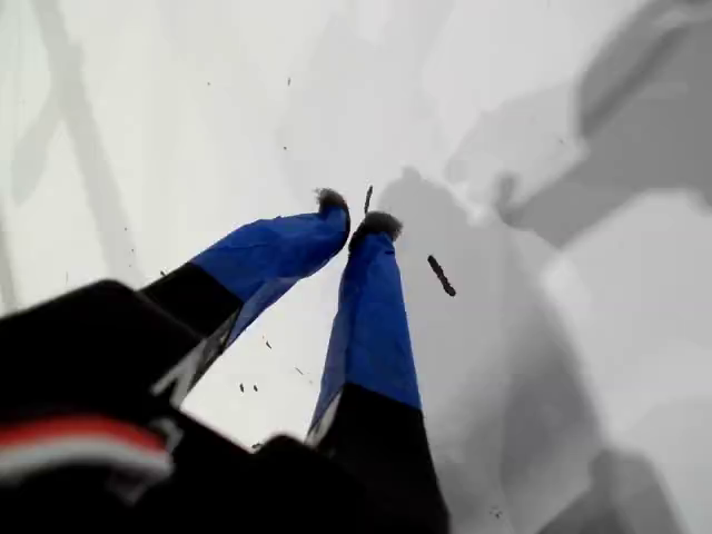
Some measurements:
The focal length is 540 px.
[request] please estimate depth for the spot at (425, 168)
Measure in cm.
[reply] ~15.8 cm
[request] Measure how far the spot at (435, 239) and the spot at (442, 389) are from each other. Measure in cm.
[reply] ~4.6 cm
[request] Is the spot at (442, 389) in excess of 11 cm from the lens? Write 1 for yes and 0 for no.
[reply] 1
